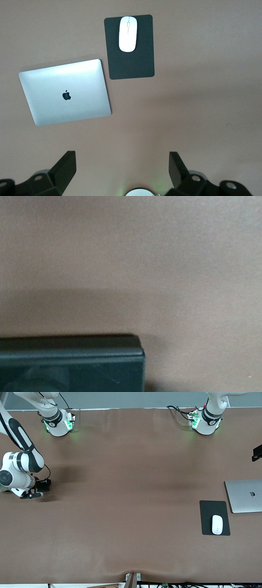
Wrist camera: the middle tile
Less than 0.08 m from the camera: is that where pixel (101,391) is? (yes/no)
No.
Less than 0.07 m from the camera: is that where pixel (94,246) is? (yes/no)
No.
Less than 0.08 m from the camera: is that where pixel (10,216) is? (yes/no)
No.
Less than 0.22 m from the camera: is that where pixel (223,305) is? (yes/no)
Yes.
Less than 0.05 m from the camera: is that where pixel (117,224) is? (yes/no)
No.
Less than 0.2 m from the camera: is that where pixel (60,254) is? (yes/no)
Yes.
